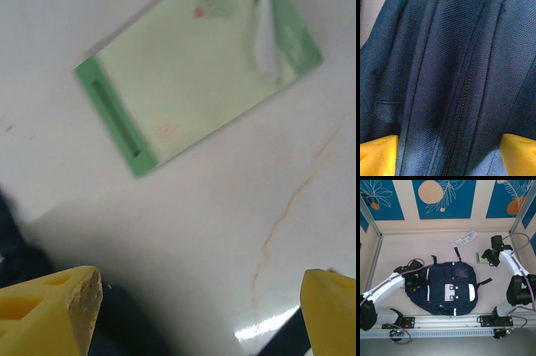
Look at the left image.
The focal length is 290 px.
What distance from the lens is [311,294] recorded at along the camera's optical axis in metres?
0.08

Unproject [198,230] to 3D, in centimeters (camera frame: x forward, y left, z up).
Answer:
(21.8, -1.6, -4.0)

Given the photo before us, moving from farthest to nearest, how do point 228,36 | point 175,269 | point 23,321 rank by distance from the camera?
point 175,269
point 228,36
point 23,321

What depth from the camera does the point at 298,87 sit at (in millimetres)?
186

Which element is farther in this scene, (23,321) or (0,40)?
(0,40)

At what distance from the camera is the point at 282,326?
8.23 inches

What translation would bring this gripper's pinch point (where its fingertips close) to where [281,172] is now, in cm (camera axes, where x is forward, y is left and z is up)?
(10.3, -6.4, 3.8)

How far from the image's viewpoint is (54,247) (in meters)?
0.26

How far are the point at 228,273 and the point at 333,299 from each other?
0.495ft

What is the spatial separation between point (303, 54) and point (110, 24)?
14.1 cm

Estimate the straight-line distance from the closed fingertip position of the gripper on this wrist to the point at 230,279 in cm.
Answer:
13.4

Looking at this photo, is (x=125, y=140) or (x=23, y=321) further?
(x=125, y=140)

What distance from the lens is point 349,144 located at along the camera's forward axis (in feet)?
0.59

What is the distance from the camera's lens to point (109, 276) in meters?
0.25

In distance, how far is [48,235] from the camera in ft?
0.85

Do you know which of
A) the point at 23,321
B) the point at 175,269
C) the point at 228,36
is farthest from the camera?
the point at 175,269

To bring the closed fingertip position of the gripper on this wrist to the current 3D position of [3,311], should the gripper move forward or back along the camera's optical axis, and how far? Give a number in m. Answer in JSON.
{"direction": "back", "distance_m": 0.020}

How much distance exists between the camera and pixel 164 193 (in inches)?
8.77

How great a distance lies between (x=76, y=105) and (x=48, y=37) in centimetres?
5.9

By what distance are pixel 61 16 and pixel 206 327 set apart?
26.8 cm

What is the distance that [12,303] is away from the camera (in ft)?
0.24

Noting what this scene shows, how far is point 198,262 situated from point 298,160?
105 mm

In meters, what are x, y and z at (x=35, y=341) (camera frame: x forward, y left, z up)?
(0.062, 0.030, -0.034)

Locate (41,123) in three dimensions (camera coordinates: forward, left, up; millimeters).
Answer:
(247, 113, 45)

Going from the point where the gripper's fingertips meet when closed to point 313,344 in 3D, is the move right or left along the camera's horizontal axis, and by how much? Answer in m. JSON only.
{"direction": "right", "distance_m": 0.033}

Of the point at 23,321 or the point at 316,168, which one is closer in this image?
the point at 23,321
